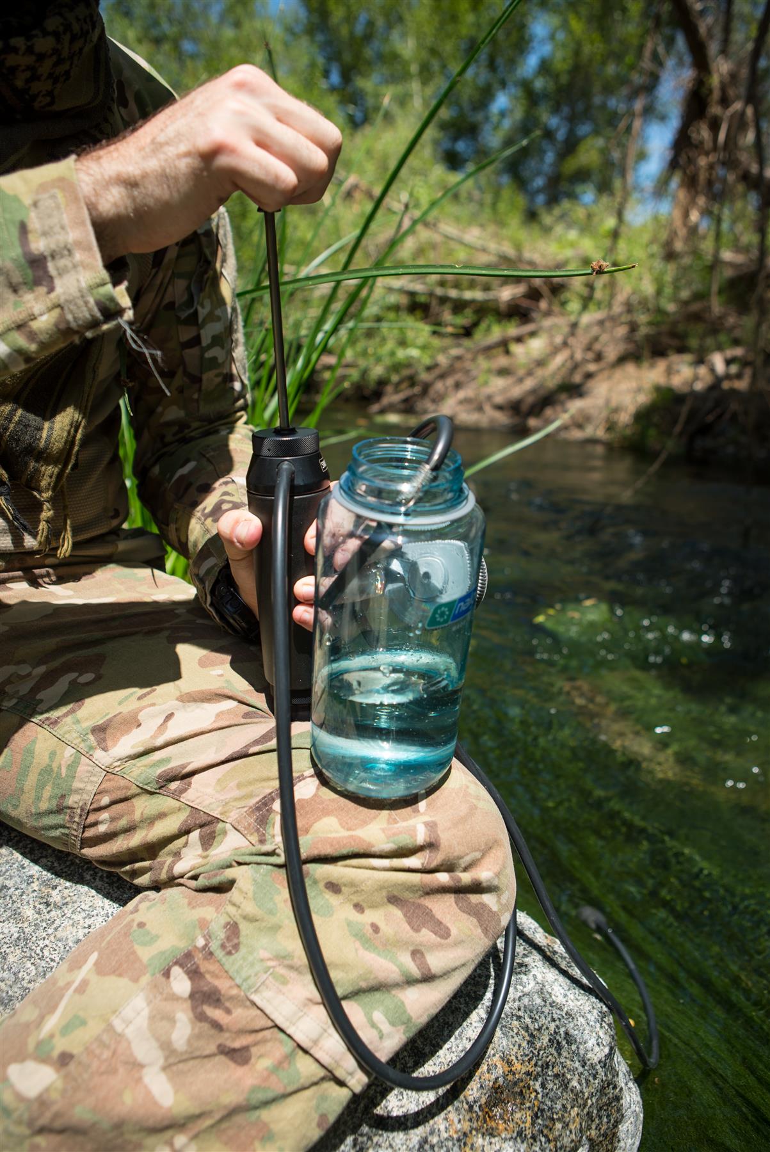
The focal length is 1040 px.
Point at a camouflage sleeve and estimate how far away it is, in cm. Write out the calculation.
Position in the image: (191, 397)
Edges: (191, 237), (212, 614)
Size in the image = sqrt((212 - 191)^2 + (614 - 237)^2) = 378 px
True size ≈ 29.4 cm
Distance = focal length * true size / size in the image = 1040 * 29.4 / 378 = 80.9 cm
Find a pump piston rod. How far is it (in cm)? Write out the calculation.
Position in the image: (278, 325)
Edges: (269, 212), (285, 431)
Size in the image = sqrt((285 - 269)^2 + (431 - 212)^2) = 220 px
True size ≈ 12.5 cm
Distance = focal length * true size / size in the image = 1040 * 12.5 / 220 = 59.1 cm
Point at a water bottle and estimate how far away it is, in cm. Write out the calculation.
Position in the image: (391, 616)
Edges: (377, 796), (408, 440)
Size in the image = sqrt((408 - 377)^2 + (796 - 440)^2) = 357 px
True size ≈ 20.7 cm
Distance = focal length * true size / size in the image = 1040 * 20.7 / 357 = 60.3 cm
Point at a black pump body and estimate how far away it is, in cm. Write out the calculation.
Position in the image: (299, 522)
Edges: (287, 427), (296, 715)
Size in the image = sqrt((296 - 287)^2 + (715 - 427)^2) = 288 px
True size ≈ 16.7 cm
Distance = focal length * true size / size in the image = 1040 * 16.7 / 288 = 60.3 cm
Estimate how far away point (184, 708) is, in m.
0.659
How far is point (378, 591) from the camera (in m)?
0.594
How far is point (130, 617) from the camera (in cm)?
73.5
